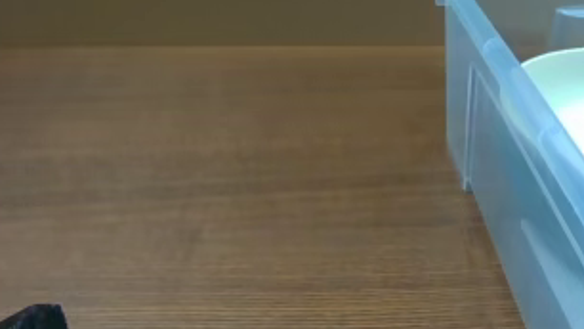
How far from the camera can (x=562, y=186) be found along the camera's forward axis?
205mm

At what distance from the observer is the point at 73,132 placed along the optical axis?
497 mm

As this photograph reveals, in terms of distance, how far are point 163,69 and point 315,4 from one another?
6.13 inches

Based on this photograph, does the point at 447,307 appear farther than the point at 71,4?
No

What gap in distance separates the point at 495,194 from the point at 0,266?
28.0cm

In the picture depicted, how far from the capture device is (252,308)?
0.34 m

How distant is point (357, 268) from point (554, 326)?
0.12 meters

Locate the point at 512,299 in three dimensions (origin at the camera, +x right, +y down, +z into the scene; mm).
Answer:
(119, 72, 326)

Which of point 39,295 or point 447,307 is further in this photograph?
point 39,295

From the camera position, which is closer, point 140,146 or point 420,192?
point 420,192

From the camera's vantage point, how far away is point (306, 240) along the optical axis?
1.242 feet

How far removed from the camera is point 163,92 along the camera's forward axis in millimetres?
545

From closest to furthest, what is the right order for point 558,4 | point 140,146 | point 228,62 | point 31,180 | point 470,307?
point 470,307
point 558,4
point 31,180
point 140,146
point 228,62

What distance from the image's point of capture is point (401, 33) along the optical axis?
60.4cm

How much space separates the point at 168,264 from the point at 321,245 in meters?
0.09

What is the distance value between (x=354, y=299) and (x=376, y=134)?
167 millimetres

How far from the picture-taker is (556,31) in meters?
0.41

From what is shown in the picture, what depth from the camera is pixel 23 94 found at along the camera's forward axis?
21.76 inches

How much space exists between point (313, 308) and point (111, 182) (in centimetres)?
18.2

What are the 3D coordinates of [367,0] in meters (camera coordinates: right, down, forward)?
(0.074, -0.158, 0.588)

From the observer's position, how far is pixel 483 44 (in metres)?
0.28

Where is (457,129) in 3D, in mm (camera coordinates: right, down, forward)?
(114, -24, 416)

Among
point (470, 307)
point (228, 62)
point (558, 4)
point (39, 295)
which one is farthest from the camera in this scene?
point (228, 62)
